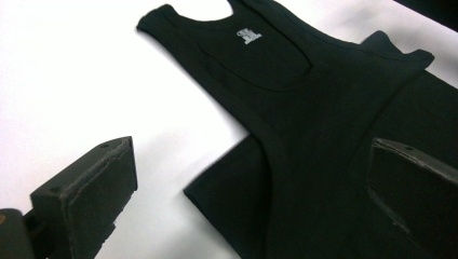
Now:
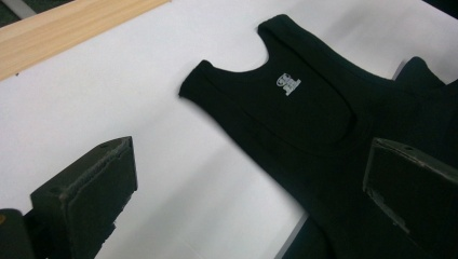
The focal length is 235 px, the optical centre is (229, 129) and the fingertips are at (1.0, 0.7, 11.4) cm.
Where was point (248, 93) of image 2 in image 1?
[207, 36]
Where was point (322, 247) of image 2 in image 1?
[257, 158]
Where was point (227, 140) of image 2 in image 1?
[178, 68]
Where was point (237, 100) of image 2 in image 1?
[194, 39]
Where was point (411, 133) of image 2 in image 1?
[364, 81]
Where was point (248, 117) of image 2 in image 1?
[203, 52]
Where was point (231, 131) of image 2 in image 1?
[183, 60]
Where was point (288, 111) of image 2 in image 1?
[245, 54]
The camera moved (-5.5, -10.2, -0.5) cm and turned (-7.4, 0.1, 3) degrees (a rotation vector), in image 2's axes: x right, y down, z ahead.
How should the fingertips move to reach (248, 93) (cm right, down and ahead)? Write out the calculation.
In image 1: (207, 36)
Lens distortion: small
Corrected for the turn = (207, 36) rotated by (7.4, -0.1, -3) degrees = (199, 0)
Shift in y = 0 − 93 = -93 px
Pixels from centre = 0 − 129 = -129 px
Depth = (focal length × move down − pixels from centre × move ahead) ÷ shift = (235 × (-10.2) − (-129) × (-0.5)) ÷ (-93) = (-2397 − 64.5) ÷ (-93) = -2461.5 ÷ (-93) = 26.5 cm
Right of the camera = (x − centre x) × depth ÷ focal length = (248 − 229) × 26.5 ÷ 235 = 2.1 cm
Down from the camera = (y − centre y) × depth ÷ focal length = (93 − 129) × 26.5 ÷ 235 = -4.1 cm
Offset = (right, down, depth) − fingertips = (2.1, -4.1, 26.5) − (1.0, 0.7, 11.4) = (1.1, -4.8, 15.1) cm
Is that point where the fingertips would close? no
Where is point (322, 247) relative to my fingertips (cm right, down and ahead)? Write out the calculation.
In image 1: (257, 158)
Lens distortion: small
Corrected for the turn = (257, 158) rotated by (7.4, -0.1, -3) degrees = (257, 126)
Shift in y = 126 − 247 = -121 px
Pixels from centre = 126 − 129 = -3 px
Depth = (focal length × move down − pixels from centre × move ahead) ÷ shift = (235 × (-10.2) − (-3) × (-0.5)) ÷ (-121) = (-2397 − 1.5) ÷ (-121) = -2398.5 ÷ (-121) = 19.8 cm
Right of the camera = (x − centre x) × depth ÷ focal length = (322 − 229) × 19.8 ÷ 235 = 7.8 cm
Down from the camera = (y − centre y) × depth ÷ focal length = (247 − 129) × 19.8 ÷ 235 = 9.9 cm
Offset = (right, down, depth) − fingertips = (7.8, 9.9, 19.8) − (1.0, 0.7, 11.4) = (6.8, 9.2, 8.4) cm
Is that point where the fingertips would close? no
